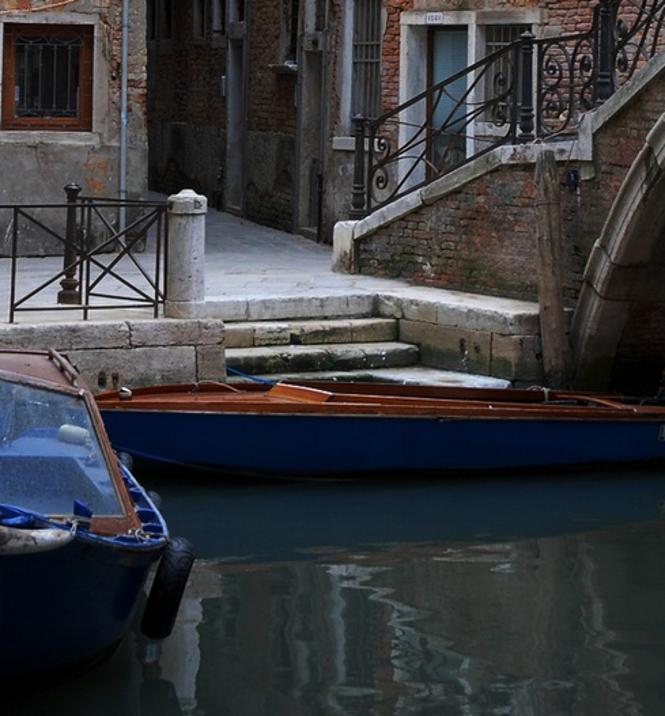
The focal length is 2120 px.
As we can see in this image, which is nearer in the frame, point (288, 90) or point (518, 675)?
point (518, 675)

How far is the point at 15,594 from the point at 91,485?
2.79 feet

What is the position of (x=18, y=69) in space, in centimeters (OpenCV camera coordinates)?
(-230, -211, 1544)

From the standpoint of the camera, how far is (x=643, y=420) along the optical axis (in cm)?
1221

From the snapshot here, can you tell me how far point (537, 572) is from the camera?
1013 centimetres

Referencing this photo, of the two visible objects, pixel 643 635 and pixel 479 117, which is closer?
pixel 643 635

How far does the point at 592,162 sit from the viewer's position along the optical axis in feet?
42.8

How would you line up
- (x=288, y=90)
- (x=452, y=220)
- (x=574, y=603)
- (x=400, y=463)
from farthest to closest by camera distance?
(x=288, y=90) → (x=452, y=220) → (x=400, y=463) → (x=574, y=603)

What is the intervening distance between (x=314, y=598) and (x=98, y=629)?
6.61ft

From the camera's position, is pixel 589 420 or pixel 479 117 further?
pixel 479 117

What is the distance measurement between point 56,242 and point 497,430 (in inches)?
186

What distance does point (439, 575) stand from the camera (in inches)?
394

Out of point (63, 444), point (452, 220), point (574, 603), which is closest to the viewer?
point (63, 444)

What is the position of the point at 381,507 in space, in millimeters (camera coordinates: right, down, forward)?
(264, 806, 11444)

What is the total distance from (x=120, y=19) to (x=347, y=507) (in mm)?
5360

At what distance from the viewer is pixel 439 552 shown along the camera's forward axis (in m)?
10.5

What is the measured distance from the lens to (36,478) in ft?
25.5

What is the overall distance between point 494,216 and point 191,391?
2.88 metres

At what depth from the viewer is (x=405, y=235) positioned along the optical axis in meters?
14.5

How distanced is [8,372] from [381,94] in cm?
898

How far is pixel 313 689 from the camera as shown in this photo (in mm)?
8069

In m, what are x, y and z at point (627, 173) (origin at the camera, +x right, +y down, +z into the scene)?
(1.77, -1.11, 12.64)

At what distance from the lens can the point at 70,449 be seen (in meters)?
8.08
